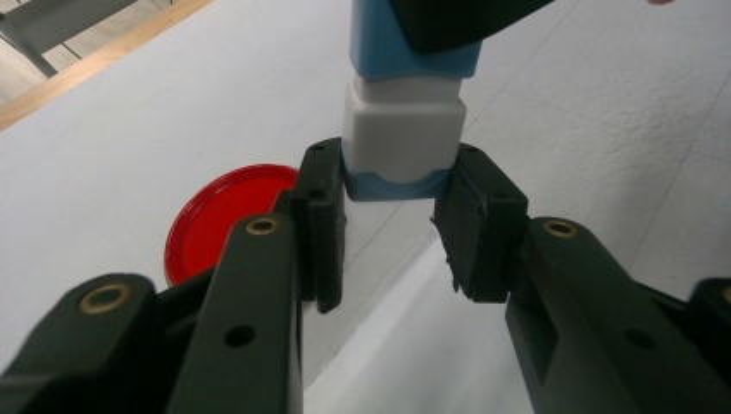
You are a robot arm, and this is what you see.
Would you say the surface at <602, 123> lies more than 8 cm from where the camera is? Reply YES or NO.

YES

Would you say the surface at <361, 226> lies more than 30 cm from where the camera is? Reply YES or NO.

NO

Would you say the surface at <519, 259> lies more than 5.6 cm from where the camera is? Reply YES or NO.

YES

